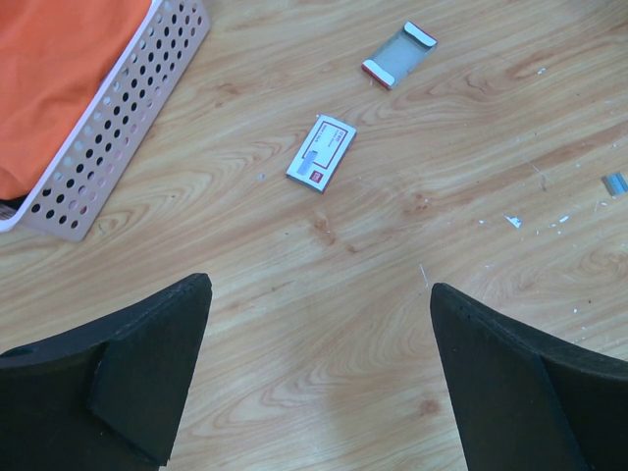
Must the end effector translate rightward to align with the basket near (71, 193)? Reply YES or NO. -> NO.
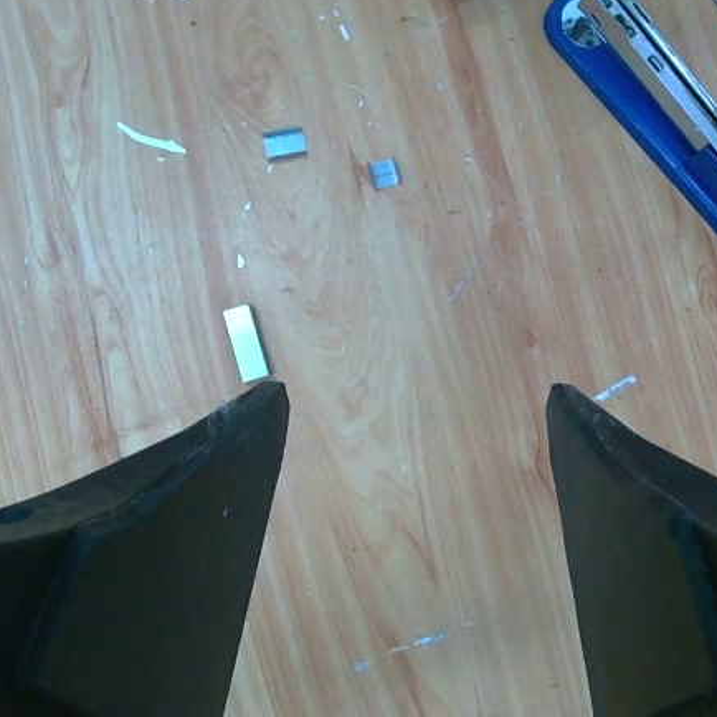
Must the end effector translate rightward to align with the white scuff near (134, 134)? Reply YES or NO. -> NO.
